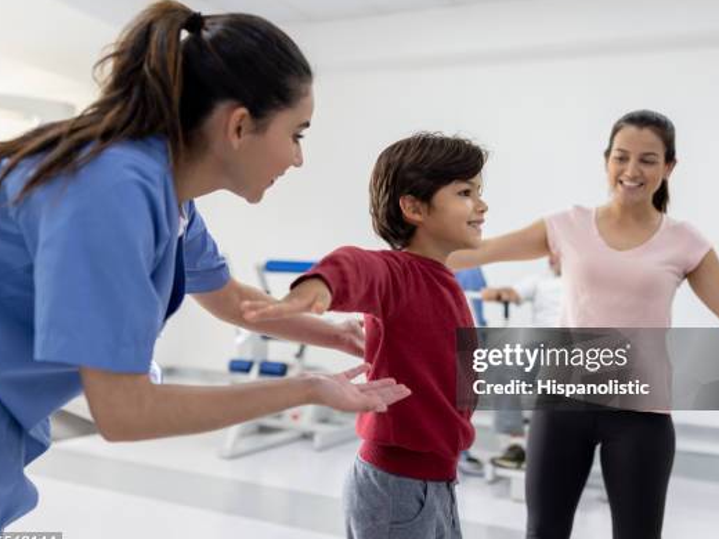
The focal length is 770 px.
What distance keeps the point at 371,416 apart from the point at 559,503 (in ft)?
2.14

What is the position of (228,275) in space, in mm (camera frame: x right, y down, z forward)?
(-226, 11, 1337)

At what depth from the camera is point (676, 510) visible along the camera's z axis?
134 inches

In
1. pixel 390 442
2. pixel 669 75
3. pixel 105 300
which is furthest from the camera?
pixel 669 75

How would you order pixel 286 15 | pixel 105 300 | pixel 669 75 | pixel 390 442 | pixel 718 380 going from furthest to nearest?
pixel 286 15
pixel 669 75
pixel 718 380
pixel 390 442
pixel 105 300

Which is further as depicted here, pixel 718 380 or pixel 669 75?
pixel 669 75

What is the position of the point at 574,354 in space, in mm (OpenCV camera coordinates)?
(476, 188, 1682)

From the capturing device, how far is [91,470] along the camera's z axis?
3797 millimetres

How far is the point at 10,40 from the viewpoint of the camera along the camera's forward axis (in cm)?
479

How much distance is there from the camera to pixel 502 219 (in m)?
4.78

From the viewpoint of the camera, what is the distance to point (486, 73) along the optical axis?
16.0 ft

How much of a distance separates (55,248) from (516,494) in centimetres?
312

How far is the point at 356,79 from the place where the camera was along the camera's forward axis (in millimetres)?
5283

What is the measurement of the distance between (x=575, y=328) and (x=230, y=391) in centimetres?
103

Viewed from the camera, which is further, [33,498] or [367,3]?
[367,3]

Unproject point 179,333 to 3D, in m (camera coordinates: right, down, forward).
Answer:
(-1.41, 0.50, 6.02)

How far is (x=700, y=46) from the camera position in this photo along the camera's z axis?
431 cm

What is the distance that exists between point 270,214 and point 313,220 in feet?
1.20

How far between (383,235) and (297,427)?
3.61 meters

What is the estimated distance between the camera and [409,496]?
1.14 m

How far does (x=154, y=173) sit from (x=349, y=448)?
398cm

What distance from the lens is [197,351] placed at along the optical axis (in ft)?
19.4

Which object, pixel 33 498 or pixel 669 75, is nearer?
pixel 33 498
